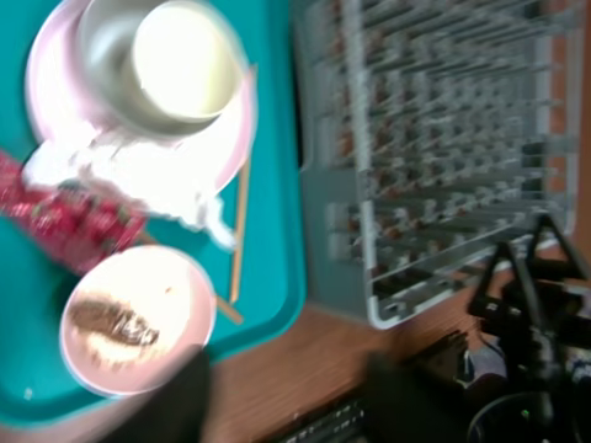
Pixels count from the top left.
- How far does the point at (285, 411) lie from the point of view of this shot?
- 46.9 cm
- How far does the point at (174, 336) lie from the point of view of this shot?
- 36.2 cm
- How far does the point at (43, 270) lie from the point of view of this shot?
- 31.0 cm
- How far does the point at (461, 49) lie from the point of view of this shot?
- 54.6 cm
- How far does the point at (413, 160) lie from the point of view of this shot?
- 53.0 cm
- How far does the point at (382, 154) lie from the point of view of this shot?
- 49.7 cm
